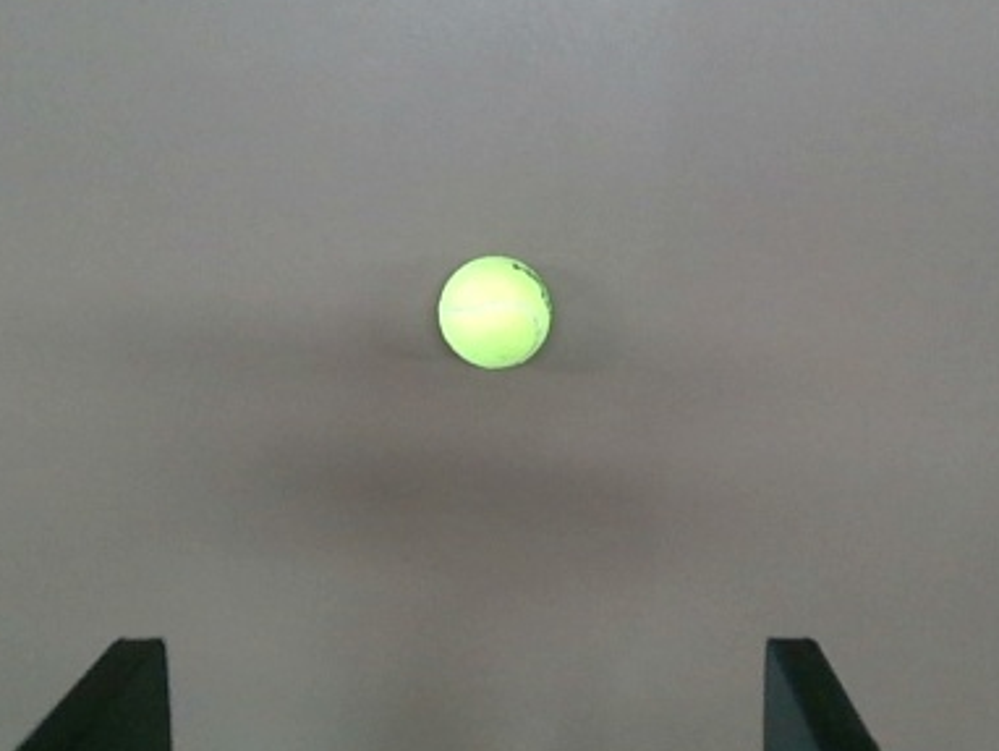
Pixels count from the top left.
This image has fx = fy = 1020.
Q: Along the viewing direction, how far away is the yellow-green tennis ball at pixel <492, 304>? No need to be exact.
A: 23 inches
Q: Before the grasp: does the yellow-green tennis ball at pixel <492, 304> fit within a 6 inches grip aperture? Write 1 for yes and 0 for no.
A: 1
